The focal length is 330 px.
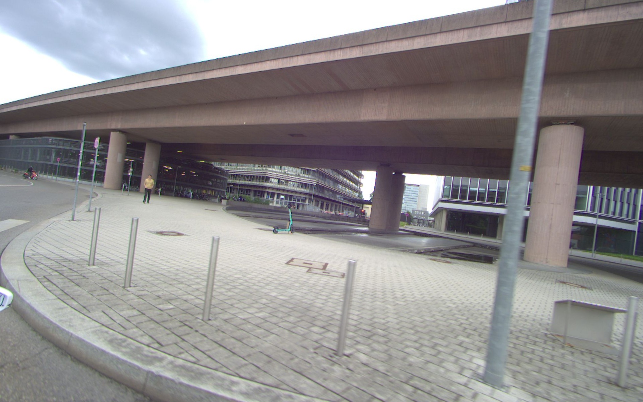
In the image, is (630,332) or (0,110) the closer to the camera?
(630,332)

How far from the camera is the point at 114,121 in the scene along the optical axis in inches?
1738

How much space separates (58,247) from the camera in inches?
258

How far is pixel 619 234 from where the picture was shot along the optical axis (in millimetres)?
56507

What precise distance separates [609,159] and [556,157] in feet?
52.7

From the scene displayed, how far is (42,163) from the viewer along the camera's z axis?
53.7 metres

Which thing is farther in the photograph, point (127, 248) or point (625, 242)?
point (625, 242)

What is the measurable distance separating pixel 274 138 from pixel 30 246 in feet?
93.9

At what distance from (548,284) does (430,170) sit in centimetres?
3011

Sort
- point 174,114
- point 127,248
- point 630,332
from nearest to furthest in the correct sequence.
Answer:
point 630,332, point 127,248, point 174,114

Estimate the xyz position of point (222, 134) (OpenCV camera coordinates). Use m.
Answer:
(-11.02, -7.94, 36.26)

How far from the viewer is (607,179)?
30.3m

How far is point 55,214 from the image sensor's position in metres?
11.6

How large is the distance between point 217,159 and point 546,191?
2141 inches

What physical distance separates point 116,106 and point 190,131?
39.7 ft

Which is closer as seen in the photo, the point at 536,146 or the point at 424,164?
the point at 536,146

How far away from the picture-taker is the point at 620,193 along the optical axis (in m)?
54.0

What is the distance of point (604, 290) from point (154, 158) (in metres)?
51.5

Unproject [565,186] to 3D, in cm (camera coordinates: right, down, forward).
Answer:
(1273, -119, 1738)

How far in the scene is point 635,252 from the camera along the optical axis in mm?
55151

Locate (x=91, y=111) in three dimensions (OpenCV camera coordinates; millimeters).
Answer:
(-32756, -13426, 46736)

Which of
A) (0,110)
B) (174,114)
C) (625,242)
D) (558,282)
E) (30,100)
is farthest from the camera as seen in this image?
(0,110)

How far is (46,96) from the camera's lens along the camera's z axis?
47.6 m
